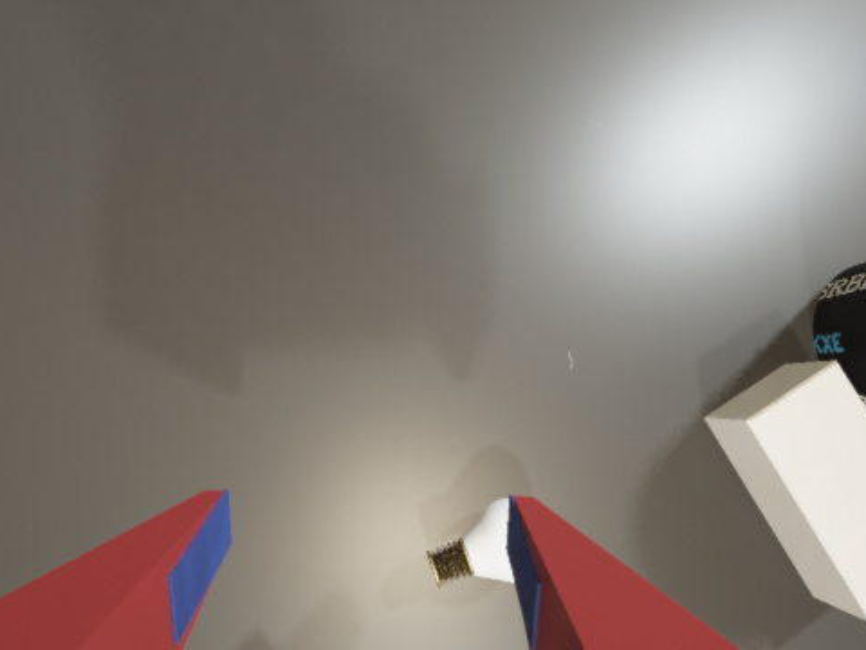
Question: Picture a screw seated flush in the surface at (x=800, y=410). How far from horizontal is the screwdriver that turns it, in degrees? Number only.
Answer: 90

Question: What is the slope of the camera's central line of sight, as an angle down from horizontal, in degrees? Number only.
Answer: 80

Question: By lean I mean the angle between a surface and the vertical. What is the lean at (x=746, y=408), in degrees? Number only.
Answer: 1

